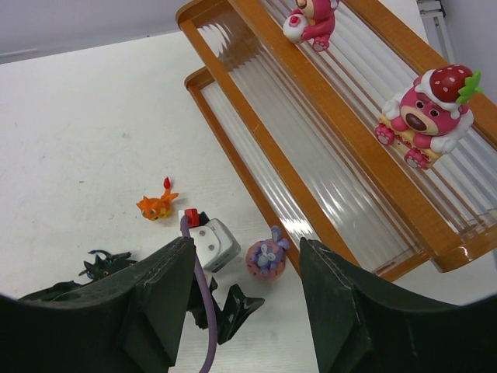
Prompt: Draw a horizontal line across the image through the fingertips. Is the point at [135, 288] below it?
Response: yes

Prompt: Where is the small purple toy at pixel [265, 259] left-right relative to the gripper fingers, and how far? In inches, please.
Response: right 1.2

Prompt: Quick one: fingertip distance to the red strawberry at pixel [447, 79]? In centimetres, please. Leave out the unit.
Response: 13.5

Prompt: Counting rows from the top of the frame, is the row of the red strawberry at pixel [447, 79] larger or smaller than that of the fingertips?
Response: smaller

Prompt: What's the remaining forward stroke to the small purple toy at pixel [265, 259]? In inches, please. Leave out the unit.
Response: 5.2

